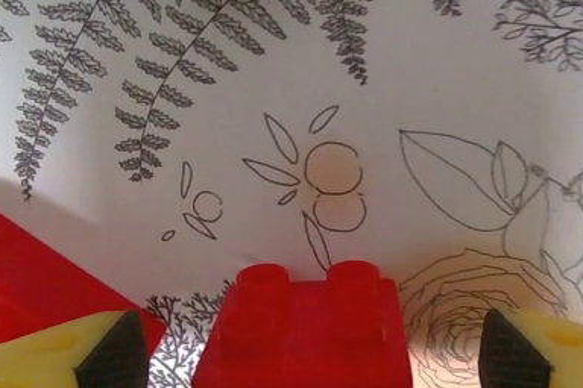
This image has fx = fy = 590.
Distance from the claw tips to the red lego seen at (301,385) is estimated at 0.5 in.
